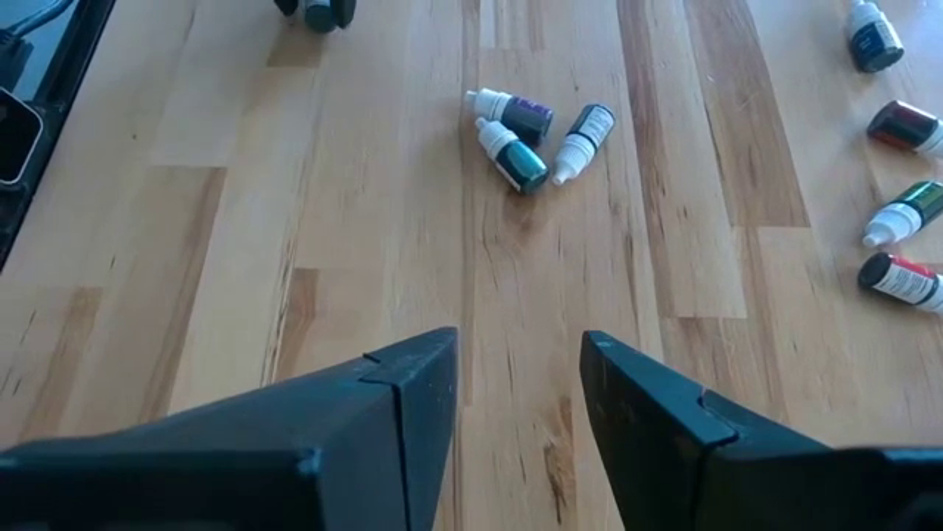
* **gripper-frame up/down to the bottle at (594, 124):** up by 4 centimeters
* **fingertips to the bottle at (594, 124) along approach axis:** 16 centimeters
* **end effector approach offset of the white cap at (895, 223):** 13 centimeters
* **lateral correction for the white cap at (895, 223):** right
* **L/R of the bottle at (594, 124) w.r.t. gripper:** right
